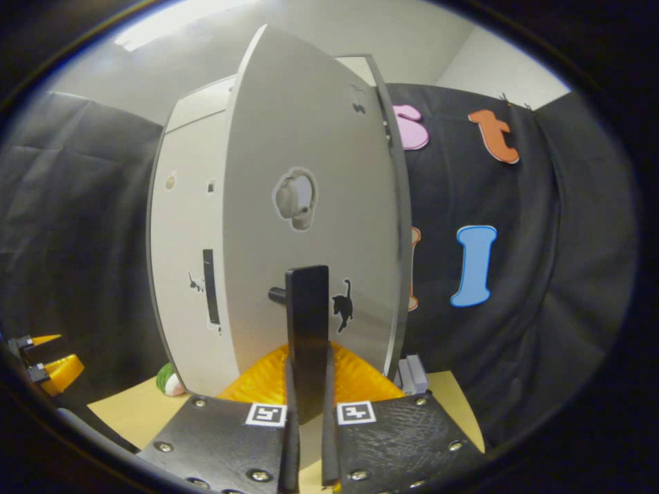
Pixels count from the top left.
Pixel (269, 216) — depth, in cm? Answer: Roughly 15.4cm.
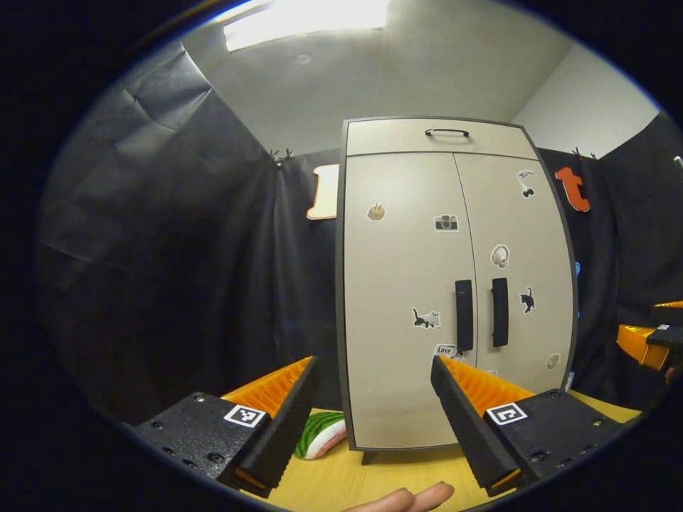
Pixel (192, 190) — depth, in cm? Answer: Roughly 52.6cm.
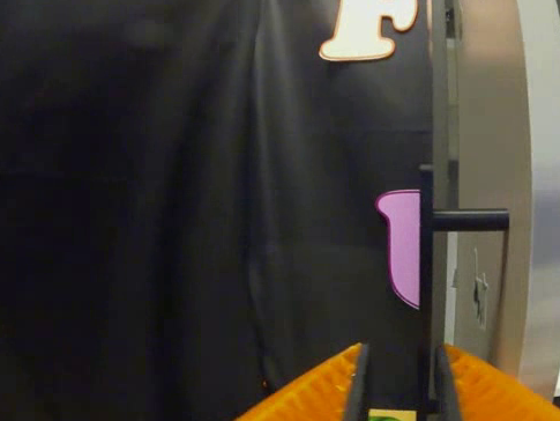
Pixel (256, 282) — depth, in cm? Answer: Roughly 87.6cm.
